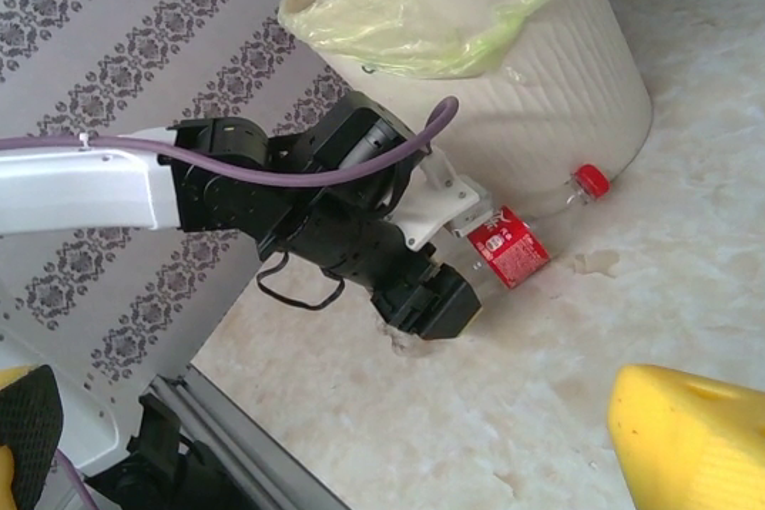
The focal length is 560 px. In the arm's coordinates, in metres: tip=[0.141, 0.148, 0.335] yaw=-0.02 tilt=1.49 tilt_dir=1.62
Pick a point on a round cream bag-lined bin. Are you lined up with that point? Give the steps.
Round cream bag-lined bin: at (560, 103)
Spot straight below the gripper: below the picture
Gap right in the picture ≈ 0.082 m
Gap up in the picture ≈ 0.371 m
Picture right, in the arm's axes = (cos(yaw), sin(yaw)) = (cos(-0.02), sin(-0.02)) = (1.000, -0.020)
Picture up, in the arm's axes = (-sin(yaw), cos(yaw)) = (0.020, 1.000)
Move = gap right × picture right + gap up × picture up = 0.082 × (1.000, -0.020) + 0.371 × (0.020, 1.000) = (0.089, 0.369) m
Target = tip + move = (0.141, 0.148) + (0.089, 0.369) = (0.230, 0.517) m
Length of the move = √(0.089² + 0.369²) = 0.380 m
Lined up (within 0.02 m)? 0.380 ≥ 0.02, so no
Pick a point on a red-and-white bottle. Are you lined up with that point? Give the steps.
Red-and-white bottle: at (506, 250)
Spot straight below the gripper: below the picture
Gap right in the picture ≈ -0.022 m
Gap up in the picture ≈ 0.316 m
Picture right, in the arm's axes = (cos(yaw), sin(yaw)) = (cos(-0.02), sin(-0.02)) = (1.000, -0.020)
Picture up, in the arm's axes = (-sin(yaw), cos(yaw)) = (0.020, 1.000)
Move = gap right × picture right + gap up × picture up = -0.022 × (1.000, -0.020) + 0.316 × (0.020, 1.000) = (-0.016, 0.316) m
Target = tip + move = (0.141, 0.148) + (-0.016, 0.316) = (0.125, 0.464) m
Length of the move = √((-0.016)² + 0.316²) = 0.316 m
Lined up (within 0.02 m)? 0.316 ≥ 0.02, so no
